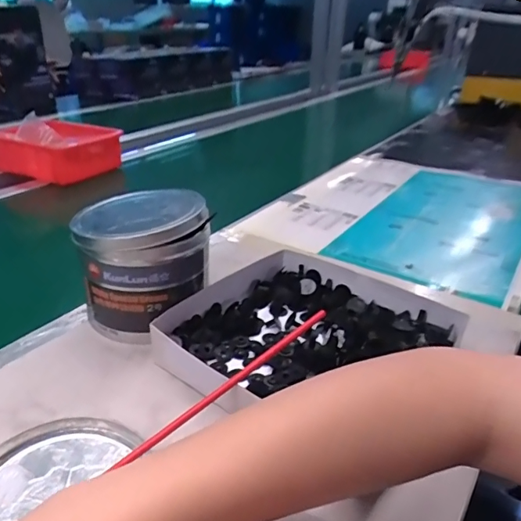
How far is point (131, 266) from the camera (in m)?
0.40
